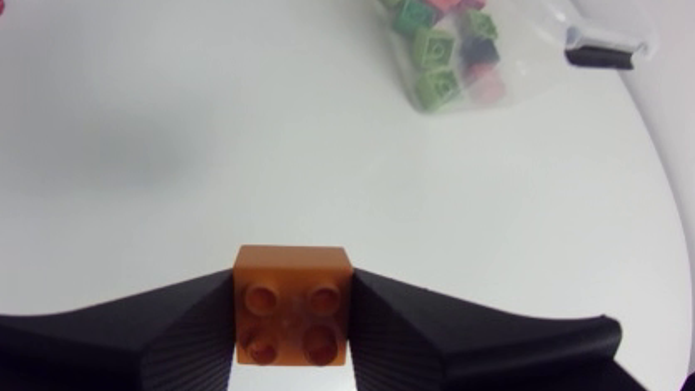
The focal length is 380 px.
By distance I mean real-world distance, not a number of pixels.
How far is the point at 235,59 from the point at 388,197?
0.165 m

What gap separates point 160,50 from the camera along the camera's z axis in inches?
10.40

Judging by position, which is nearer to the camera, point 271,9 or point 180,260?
point 180,260

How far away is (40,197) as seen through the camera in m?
0.209

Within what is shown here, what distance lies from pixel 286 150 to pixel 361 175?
60 millimetres

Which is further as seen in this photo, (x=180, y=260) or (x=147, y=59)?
(x=147, y=59)

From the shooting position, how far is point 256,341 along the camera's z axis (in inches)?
3.64

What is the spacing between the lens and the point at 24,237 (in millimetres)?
199

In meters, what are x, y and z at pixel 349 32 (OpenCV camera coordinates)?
(0.005, -0.148, 0.324)

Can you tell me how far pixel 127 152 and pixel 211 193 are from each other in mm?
72

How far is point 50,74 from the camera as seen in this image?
0.229 meters

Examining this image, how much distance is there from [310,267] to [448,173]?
0.811 ft

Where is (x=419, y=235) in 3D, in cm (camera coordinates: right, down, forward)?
(5.8, 3.2, 29.6)

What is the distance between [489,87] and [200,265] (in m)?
0.246

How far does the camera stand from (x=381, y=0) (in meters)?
0.327

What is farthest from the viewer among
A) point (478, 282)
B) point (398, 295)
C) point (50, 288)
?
point (478, 282)

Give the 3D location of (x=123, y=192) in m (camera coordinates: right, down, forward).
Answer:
(-0.156, -0.001, 0.233)

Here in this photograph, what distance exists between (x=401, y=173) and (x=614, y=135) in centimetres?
36.5

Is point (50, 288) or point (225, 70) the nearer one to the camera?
point (50, 288)

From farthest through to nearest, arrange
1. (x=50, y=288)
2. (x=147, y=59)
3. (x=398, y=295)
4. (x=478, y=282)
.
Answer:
(x=478, y=282) → (x=147, y=59) → (x=50, y=288) → (x=398, y=295)

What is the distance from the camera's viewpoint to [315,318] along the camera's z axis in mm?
94

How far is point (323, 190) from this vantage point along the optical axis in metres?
0.279

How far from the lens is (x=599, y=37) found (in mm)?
170
